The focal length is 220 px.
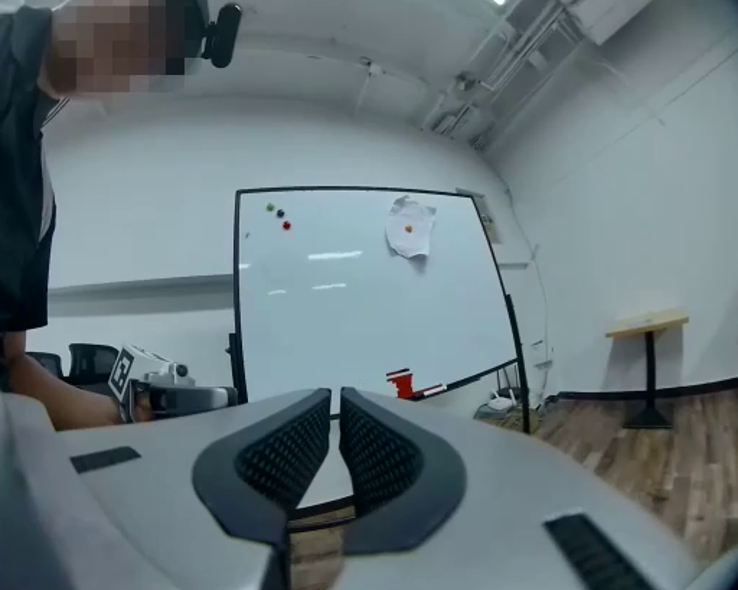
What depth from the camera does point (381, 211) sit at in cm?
93.1

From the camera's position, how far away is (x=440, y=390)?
2.710 ft

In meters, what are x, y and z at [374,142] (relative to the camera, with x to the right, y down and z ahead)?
(0.074, -1.320, 1.648)

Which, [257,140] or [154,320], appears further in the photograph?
[257,140]

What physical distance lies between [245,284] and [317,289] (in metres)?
0.262

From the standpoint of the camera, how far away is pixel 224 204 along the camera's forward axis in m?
1.018

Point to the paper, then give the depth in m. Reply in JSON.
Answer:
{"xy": [410, 228], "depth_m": 0.956}

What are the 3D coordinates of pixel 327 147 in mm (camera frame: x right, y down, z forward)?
(-289, -1118, 1428)

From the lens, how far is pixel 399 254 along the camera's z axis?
0.909 meters

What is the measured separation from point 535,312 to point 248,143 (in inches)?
114.25

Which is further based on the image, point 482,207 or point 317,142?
point 482,207

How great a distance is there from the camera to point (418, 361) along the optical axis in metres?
0.832

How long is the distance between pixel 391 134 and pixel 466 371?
2043mm

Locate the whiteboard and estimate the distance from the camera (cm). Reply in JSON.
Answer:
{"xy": [368, 293], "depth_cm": 82.9}

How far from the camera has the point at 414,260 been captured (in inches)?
36.44

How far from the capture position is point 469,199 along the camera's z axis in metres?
1.138

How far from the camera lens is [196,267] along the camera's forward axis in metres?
0.885

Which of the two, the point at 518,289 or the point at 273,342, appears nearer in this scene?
the point at 273,342

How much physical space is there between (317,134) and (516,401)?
252.2cm
